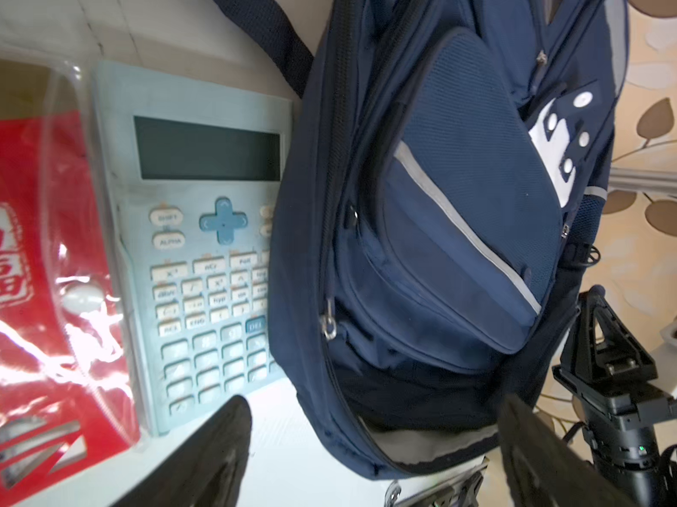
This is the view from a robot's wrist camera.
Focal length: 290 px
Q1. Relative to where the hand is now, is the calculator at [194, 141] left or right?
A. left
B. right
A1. A.

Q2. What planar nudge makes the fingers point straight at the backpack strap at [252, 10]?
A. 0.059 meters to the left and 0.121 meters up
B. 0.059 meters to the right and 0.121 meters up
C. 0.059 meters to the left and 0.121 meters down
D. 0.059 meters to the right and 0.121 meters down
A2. A.

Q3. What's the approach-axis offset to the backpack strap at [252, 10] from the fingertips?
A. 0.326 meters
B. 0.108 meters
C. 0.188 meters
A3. B.

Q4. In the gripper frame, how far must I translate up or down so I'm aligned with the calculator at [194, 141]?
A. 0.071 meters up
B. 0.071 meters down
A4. A.

